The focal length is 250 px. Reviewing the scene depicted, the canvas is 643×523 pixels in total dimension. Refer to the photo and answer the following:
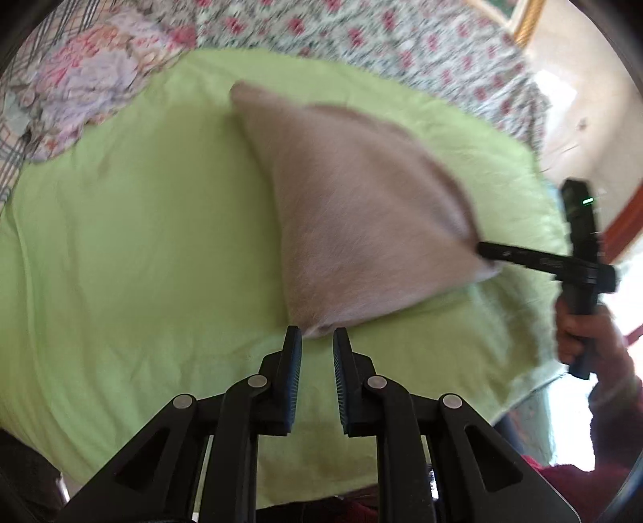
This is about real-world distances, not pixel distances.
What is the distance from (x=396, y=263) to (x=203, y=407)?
15.8cm

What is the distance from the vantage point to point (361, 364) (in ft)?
0.284

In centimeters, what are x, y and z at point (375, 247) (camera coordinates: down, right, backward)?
(-1.6, 4.3, -17.6)

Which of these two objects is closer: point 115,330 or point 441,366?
point 115,330

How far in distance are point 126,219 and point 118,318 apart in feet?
0.309

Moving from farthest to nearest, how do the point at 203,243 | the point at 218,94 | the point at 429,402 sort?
the point at 218,94 → the point at 203,243 → the point at 429,402

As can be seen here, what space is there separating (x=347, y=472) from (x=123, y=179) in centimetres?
33.2

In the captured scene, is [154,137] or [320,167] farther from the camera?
[154,137]

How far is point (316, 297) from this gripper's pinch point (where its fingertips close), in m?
0.029

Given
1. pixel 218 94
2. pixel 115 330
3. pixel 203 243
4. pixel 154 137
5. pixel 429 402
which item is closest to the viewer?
pixel 429 402

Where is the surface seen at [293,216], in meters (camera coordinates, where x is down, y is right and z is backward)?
(-0.037, -0.016, -0.169)

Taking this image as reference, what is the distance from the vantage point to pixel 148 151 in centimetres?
22.0

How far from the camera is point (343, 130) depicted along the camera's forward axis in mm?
224

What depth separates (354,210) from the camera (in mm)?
176

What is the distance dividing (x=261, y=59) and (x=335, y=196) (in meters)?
0.491

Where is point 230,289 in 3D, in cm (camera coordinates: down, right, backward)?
(1.3, -6.0, -16.6)

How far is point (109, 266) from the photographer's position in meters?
0.144

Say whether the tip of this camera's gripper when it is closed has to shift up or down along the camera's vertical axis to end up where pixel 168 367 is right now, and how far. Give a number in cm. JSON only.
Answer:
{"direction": "down", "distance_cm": 2.6}

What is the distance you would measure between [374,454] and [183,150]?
348 millimetres

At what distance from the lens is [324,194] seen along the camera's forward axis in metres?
0.171

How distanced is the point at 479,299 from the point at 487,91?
2.665ft

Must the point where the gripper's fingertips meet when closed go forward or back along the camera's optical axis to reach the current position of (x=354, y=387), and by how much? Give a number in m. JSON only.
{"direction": "back", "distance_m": 0.056}

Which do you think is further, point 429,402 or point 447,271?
point 447,271

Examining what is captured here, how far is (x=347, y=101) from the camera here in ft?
1.346

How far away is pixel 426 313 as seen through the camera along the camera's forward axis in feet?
0.673

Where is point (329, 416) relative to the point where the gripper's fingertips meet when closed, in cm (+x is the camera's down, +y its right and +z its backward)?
(6.2, 0.8, -1.3)

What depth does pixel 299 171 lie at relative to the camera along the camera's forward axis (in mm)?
181
